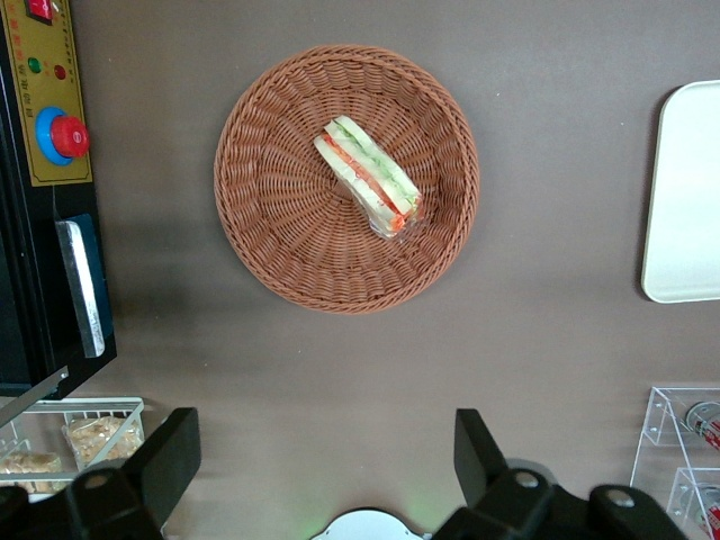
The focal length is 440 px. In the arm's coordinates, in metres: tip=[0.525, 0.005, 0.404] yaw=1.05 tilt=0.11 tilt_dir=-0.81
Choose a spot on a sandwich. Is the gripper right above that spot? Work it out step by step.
Sandwich: at (376, 180)
Going straight down, the gripper lands at: (360, 233)
Gap right in the picture ~ 0.019 m
Gap up in the picture ~ 0.069 m
Picture right, in the arm's axes = (cos(yaw), sin(yaw)) = (cos(1.05), sin(1.05)) = (0.498, 0.867)
Picture up, in the arm's axes = (-sin(yaw), cos(yaw)) = (-0.867, 0.498)
Move = gap right * picture right + gap up * picture up = 0.019 * (0.498, 0.867) + 0.069 * (-0.867, 0.498) = (-0.050, 0.051) m
New position = tip + move = (0.525, 0.005) + (-0.050, 0.051) = (0.475, 0.056) m
Distance to move = sqrt((-0.050)**2 + 0.051**2) = 0.071 m
Lined up (within 0.02 m)? 0.071 >= 0.02, so no
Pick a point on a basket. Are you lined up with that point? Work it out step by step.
Basket: at (294, 225)
Going straight down, the gripper lands at: (360, 233)
Gap right in the picture ~ -0.082 m
Gap up in the picture ~ 0.011 m
Picture right, in the arm's axes = (cos(yaw), sin(yaw)) = (cos(1.05), sin(1.05)) = (0.498, 0.867)
Picture up, in the arm's axes = (-sin(yaw), cos(yaw)) = (-0.867, 0.498)
Move = gap right * picture right + gap up * picture up = -0.082 * (0.498, 0.867) + 0.011 * (-0.867, 0.498) = (-0.050, -0.066) m
New position = tip + move = (0.525, 0.005) + (-0.050, -0.066) = (0.475, -0.061) m
Distance to move = sqrt((-0.050)**2 + (-0.066)**2) = 0.083 m
Lined up (within 0.02 m)? 0.083 >= 0.02, so no
